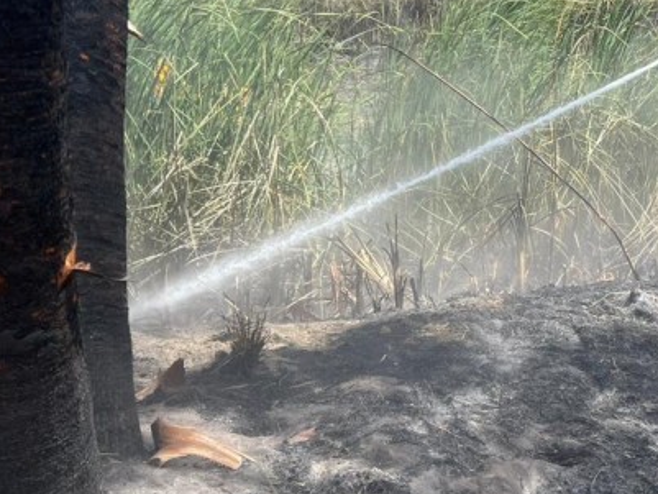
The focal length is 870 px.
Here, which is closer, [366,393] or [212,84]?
[366,393]

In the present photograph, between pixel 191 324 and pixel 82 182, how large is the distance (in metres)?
2.81

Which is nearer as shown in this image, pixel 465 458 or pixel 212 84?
pixel 465 458

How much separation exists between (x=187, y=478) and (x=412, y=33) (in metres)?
4.66

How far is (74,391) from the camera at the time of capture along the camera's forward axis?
84.7 inches

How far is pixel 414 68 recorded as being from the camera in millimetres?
6558

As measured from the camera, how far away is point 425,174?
21.3ft

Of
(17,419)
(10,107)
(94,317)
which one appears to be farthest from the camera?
(94,317)

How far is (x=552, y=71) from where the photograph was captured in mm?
6630

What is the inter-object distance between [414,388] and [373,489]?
2.85 ft

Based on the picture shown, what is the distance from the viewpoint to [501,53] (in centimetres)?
671

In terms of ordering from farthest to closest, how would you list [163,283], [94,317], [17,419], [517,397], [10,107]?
[163,283] > [517,397] > [94,317] > [17,419] > [10,107]

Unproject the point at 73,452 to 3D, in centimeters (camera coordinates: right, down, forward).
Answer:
(-61, 49, 221)

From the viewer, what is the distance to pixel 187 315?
18.5 ft

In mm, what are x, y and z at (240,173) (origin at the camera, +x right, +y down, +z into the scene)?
(-567, -483, 5721)

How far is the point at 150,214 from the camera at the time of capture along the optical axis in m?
5.59

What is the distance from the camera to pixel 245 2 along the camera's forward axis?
20.5 feet

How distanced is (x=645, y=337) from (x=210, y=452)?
2.28 meters

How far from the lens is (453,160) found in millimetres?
6503

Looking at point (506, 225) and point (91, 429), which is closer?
point (91, 429)

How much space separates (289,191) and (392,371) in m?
2.15

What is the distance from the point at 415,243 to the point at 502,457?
132 inches

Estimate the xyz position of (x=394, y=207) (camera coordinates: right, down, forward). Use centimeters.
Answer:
(49, -30, 648)
